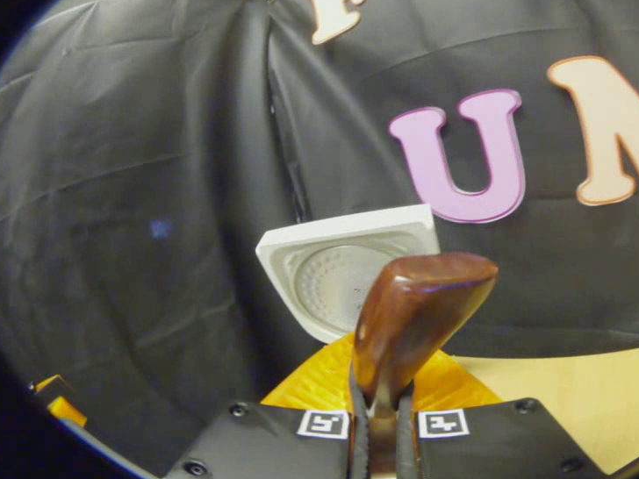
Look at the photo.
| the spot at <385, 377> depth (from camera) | 3.0 in |
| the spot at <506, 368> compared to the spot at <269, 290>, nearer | the spot at <506, 368> |
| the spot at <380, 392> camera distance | 3.2 in |
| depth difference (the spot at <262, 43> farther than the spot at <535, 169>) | 12.0 in |
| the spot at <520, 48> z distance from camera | 11.7 in |
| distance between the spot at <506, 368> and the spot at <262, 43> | 46.8 in |
